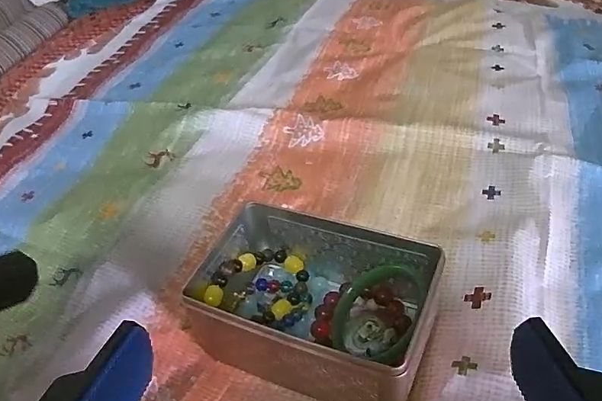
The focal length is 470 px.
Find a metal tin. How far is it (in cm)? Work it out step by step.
Pixel: (333, 248)
Edge pixels: (281, 385), (337, 222)
Span in the image = √((337 − 281)² + (385 − 222)²) = 172 px
Real span ≈ 10.9 cm
Distance from the camera = focal length × real span ÷ span in the image = 470 × 10.9 ÷ 172 = 29.8 cm
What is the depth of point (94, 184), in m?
0.43
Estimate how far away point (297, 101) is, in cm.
51.9
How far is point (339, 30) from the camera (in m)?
0.63
